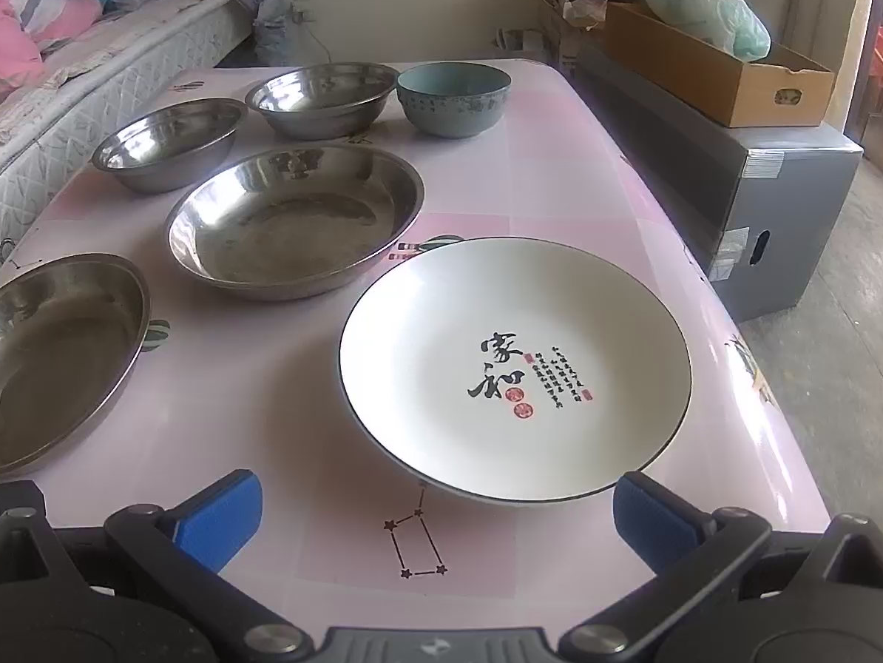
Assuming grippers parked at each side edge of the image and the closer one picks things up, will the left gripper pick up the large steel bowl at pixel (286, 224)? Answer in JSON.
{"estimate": "yes"}
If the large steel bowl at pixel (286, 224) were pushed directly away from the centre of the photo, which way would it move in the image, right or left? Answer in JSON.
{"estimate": "left"}
